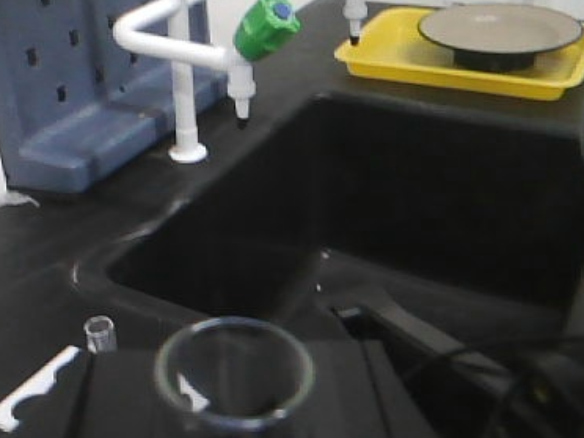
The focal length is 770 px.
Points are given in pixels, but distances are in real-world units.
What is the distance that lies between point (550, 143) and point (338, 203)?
30.0 cm

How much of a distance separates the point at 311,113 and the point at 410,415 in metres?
0.964

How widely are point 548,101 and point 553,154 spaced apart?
101 millimetres

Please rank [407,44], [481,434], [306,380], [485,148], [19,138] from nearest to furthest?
[306,380] < [481,434] < [19,138] < [485,148] < [407,44]

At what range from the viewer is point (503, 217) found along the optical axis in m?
0.999

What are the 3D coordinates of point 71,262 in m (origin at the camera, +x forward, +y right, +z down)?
(0.730, -0.212, 0.042)

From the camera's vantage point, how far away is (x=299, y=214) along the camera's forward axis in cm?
108.8

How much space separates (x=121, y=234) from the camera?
77.3 cm

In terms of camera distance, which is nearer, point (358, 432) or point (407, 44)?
point (358, 432)

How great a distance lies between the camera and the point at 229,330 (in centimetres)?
10.8

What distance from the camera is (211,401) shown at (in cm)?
9.8

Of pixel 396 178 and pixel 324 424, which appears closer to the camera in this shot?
pixel 324 424

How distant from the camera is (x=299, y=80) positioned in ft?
3.627

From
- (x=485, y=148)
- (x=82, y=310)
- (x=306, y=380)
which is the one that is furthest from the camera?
(x=485, y=148)

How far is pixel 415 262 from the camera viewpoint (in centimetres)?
108.9

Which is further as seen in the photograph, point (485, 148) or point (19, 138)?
point (485, 148)

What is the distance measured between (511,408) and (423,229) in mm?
844

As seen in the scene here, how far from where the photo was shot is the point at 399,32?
1.224 m

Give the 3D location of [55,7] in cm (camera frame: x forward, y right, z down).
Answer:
(83.0, -25.9, -23.3)

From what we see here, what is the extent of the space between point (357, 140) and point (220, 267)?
0.912ft

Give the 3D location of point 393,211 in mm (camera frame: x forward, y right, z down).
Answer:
(1074, 137, -11)

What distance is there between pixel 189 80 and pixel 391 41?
0.436 m

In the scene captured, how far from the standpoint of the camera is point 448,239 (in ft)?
3.441
